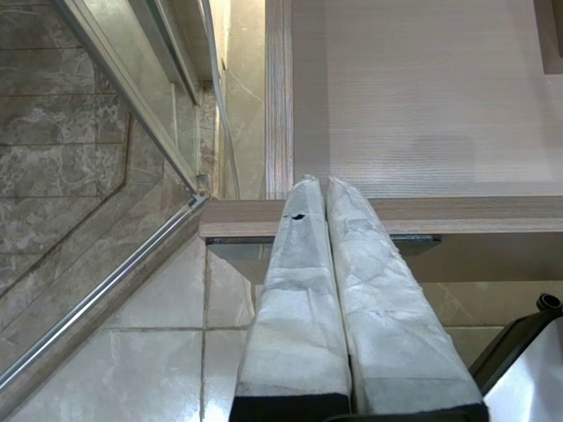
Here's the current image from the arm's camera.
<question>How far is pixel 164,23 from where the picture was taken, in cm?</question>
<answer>48.9 cm.</answer>
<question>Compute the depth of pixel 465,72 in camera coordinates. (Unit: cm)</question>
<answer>42.2 cm.</answer>
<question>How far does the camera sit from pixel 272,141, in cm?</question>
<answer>27.6 cm.</answer>
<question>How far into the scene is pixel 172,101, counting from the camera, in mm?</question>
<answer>570 mm.</answer>
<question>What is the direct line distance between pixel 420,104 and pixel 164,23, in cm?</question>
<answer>28.0 cm.</answer>
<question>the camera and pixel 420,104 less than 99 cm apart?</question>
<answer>Yes.</answer>
